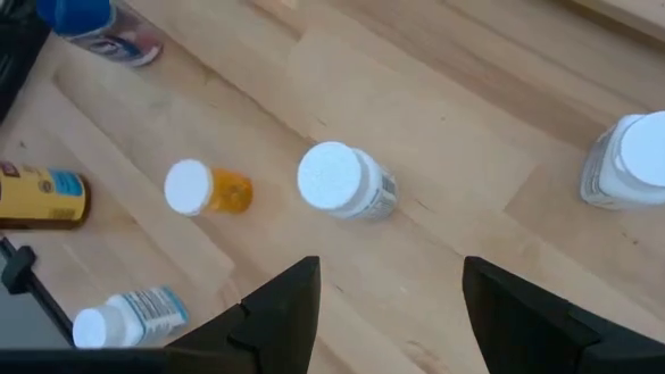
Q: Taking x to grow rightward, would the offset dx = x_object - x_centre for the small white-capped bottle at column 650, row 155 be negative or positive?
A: positive
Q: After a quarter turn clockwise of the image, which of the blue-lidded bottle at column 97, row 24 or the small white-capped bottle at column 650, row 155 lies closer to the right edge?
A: the blue-lidded bottle
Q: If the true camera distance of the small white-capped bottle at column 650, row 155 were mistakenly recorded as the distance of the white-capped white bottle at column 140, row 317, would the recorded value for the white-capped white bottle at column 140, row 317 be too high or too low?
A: too low
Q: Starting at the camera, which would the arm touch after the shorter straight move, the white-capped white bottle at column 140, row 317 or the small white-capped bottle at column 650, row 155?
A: the small white-capped bottle
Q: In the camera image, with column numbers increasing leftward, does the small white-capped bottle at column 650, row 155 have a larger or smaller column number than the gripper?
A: smaller
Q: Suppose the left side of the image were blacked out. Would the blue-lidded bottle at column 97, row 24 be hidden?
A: yes
